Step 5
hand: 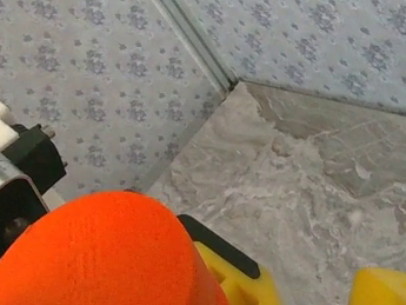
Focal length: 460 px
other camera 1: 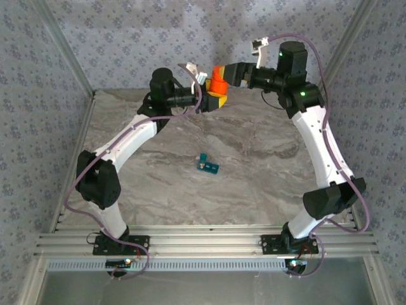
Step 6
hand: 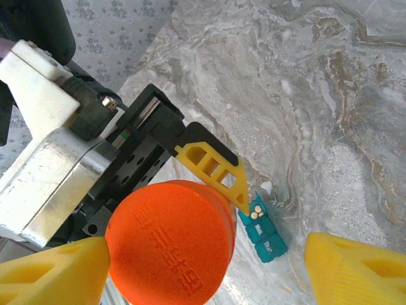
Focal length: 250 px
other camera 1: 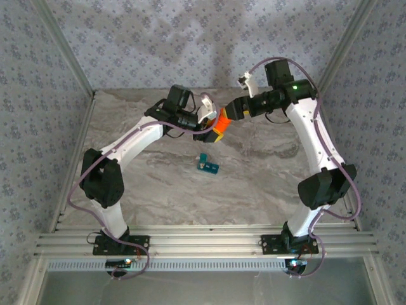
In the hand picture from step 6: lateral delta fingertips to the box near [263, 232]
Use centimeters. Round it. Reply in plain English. 9 cm to the right.
